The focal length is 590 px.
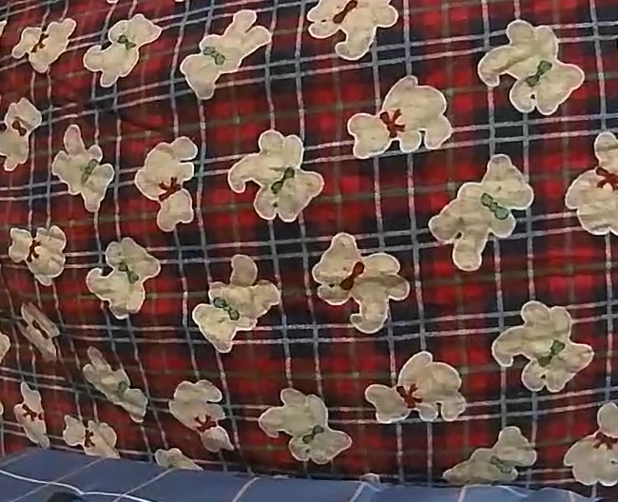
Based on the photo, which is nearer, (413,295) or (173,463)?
(413,295)

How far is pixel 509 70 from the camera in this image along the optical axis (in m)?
0.399

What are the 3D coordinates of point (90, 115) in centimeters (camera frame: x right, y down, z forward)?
(-19.9, -12.8, 50.3)

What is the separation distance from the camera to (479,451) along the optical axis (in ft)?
1.414

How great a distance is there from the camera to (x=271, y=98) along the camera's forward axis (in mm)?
450

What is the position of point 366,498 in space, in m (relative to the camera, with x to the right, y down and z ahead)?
(0.045, 0.196, 0.434)

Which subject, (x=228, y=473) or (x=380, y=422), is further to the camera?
(x=228, y=473)

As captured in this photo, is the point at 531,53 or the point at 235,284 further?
the point at 235,284

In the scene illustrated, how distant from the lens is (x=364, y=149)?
429 millimetres

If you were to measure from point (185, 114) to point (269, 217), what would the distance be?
0.117 metres

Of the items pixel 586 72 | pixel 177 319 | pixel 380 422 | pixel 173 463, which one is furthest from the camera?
pixel 173 463

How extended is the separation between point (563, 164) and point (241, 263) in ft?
0.845

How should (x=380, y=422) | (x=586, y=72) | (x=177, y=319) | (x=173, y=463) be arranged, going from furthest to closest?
(x=173, y=463)
(x=177, y=319)
(x=380, y=422)
(x=586, y=72)

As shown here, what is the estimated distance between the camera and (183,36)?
1.571ft

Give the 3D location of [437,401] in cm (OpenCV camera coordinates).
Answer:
(9.9, 11.5, 43.3)

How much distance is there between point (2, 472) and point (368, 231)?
1.379 feet

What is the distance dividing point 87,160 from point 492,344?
15.08 inches

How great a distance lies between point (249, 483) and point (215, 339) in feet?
0.414

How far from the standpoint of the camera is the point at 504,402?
16.53 inches

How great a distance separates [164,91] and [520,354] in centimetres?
35.7

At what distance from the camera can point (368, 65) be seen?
0.426m

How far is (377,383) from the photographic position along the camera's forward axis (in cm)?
44.2

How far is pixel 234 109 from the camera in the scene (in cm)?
46.1
